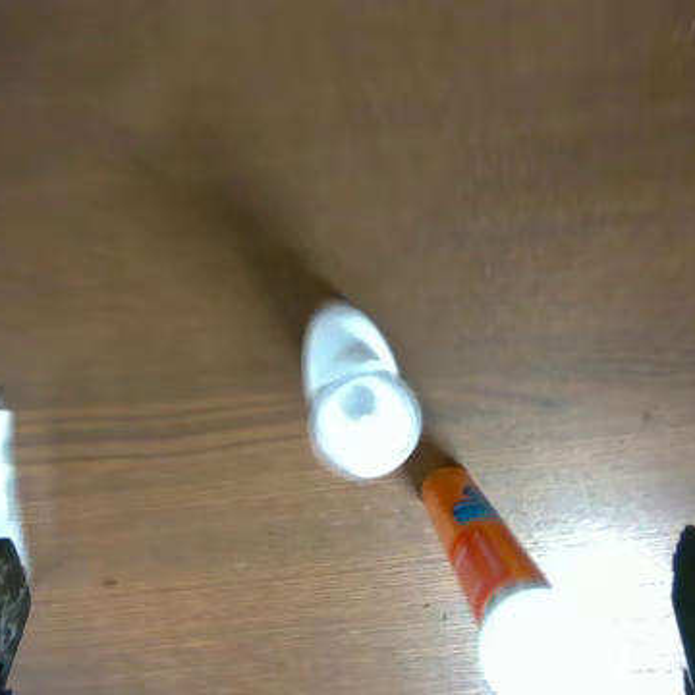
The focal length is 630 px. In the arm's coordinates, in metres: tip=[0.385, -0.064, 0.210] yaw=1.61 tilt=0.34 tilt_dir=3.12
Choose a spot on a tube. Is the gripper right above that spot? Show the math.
Tube: pixel (479, 556)
Going straight down, the gripper lands at: (317, 377)
Error right in the image ≈ 0.057 m
Error up in the image ≈ -0.050 m
Image right, in the arm's axes = (cos(yaw), sin(yaw)) = (cos(1.61), sin(1.61)) = (-0.039, 0.999)
Image up, in the arm's axes = (-sin(yaw), cos(yaw)) = (-0.999, -0.039)
Move = error right · image right + error up · image up = 0.057 · (-0.039, 0.999) + (-0.050) · (-0.999, -0.039) = (0.048, 0.059) m
New position = tip + move = (0.385, -0.064) + (0.048, 0.059) = (0.433, -0.005) m
Length of the move = √(0.048² + 0.059²) = 0.076 m
Lined up (within 0.02 m)? 0.076 ≥ 0.02, so no
